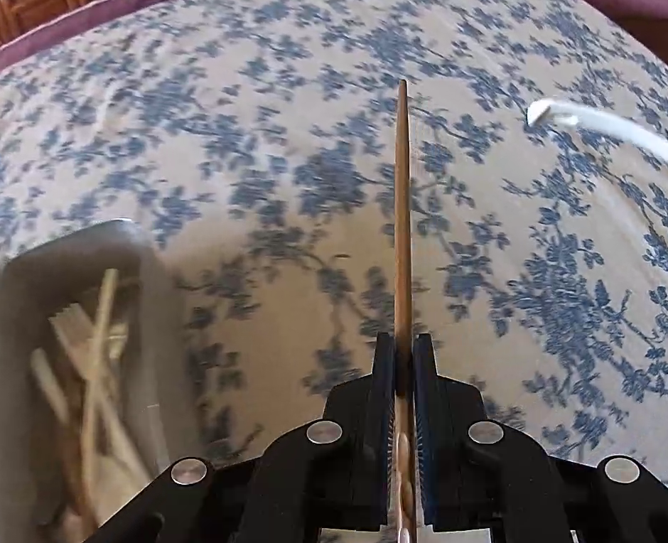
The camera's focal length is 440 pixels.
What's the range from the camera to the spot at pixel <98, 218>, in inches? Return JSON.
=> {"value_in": 12.0}
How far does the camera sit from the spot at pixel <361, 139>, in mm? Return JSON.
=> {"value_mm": 318}
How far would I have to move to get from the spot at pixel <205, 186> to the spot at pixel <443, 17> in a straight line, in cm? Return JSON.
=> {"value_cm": 32.9}
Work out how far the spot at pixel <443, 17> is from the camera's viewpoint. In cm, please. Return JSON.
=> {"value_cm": 42.1}
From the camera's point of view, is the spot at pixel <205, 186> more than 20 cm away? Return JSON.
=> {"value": true}
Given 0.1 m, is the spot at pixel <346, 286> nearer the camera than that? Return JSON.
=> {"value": false}
